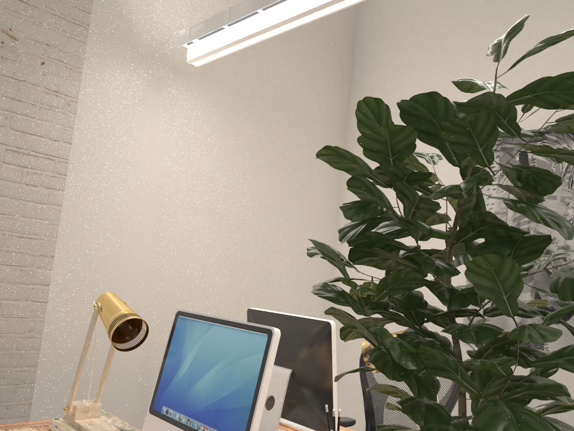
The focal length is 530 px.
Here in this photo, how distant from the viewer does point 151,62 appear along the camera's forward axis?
2932 millimetres

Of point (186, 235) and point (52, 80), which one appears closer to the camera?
point (52, 80)

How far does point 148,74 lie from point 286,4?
3.44 feet

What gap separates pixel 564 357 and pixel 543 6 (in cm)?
305

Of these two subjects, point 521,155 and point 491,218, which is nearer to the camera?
point 491,218

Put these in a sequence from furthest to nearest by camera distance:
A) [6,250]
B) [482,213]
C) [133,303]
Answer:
[133,303] → [6,250] → [482,213]

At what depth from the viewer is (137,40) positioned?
9.44 feet

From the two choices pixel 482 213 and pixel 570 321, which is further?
pixel 570 321

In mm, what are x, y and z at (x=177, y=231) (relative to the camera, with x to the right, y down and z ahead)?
(-615, 90, 3015)

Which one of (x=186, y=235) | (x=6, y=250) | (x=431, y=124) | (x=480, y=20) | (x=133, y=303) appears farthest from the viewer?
(x=480, y=20)

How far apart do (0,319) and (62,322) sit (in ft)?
0.91

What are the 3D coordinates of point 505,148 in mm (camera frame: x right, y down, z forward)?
(1246, -379, 3031)

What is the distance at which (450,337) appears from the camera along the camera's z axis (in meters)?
3.13

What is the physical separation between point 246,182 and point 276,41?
0.98 metres

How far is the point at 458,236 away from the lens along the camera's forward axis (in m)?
0.78

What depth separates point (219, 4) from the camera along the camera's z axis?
325 cm

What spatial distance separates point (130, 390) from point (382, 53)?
281cm

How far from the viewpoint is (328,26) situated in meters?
3.91

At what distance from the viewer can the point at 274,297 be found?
350 cm

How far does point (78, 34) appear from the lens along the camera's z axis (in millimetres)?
2660

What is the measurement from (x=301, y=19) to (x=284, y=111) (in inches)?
57.3

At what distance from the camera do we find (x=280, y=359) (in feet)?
6.79

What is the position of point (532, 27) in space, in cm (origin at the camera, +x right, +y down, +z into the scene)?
(142, -108, 309)
